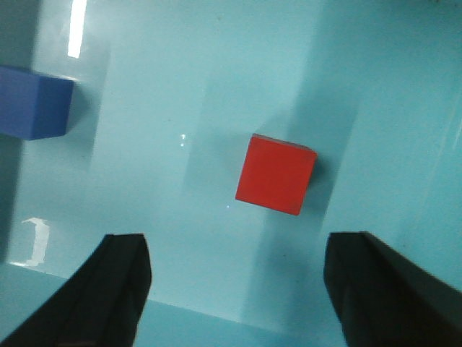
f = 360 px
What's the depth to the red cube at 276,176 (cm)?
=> about 18.6 cm
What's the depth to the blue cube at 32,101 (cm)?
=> about 19.6 cm
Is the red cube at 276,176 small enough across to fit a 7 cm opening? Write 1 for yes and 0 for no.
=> 1
